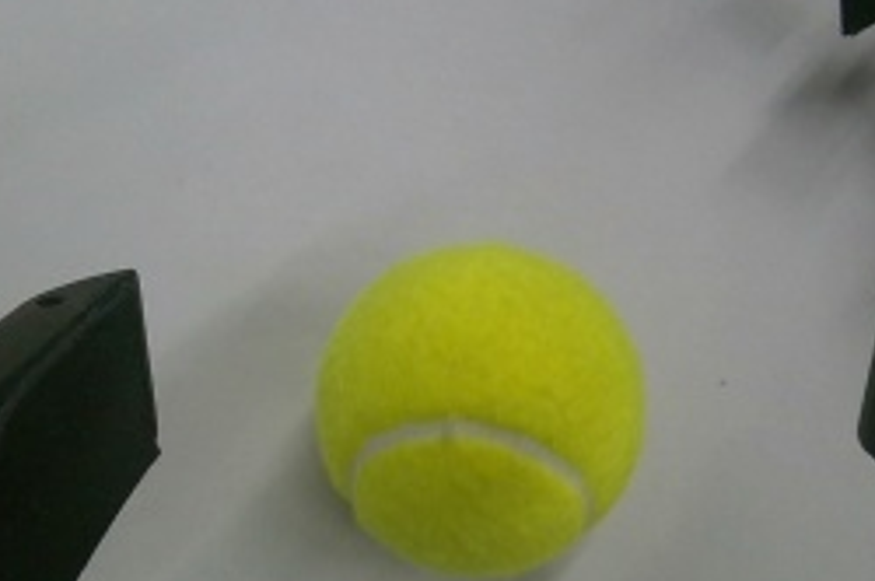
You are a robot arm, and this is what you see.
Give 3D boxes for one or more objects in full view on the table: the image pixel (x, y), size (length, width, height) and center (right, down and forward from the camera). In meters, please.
1. yellow tennis ball: [481, 407]; [0.058, 0.051, 0.067]; [0.002, 0.029, 0.153] m

